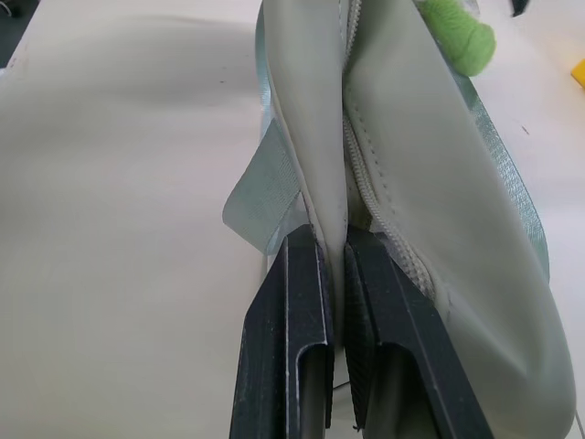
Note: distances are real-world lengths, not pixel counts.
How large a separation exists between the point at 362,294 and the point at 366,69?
6.9 centimetres

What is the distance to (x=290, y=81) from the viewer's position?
0.288 ft

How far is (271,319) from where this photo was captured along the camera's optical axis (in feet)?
0.205

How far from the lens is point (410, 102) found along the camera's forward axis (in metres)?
0.100

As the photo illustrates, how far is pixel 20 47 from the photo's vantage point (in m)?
0.266

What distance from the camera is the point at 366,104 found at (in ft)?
0.331

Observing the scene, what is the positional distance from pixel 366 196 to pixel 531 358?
4.9 cm

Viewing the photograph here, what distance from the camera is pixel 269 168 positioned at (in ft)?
0.355

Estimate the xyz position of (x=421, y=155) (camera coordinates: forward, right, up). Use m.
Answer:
(0.096, 0.036, 0.017)

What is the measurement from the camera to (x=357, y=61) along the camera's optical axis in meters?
0.103

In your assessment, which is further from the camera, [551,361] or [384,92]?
[384,92]

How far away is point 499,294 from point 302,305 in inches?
1.89

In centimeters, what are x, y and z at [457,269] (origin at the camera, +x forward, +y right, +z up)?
(8.4, 4.0, -1.2)

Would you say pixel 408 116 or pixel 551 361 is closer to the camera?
pixel 551 361

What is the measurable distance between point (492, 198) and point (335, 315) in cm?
4.9

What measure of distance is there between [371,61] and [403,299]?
0.235 feet

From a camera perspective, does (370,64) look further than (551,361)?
Yes

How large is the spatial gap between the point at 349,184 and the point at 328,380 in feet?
0.167

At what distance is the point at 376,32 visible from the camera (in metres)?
0.105

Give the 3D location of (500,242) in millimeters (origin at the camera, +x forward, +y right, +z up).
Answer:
(84, 50, -6)

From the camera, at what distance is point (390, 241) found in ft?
0.283
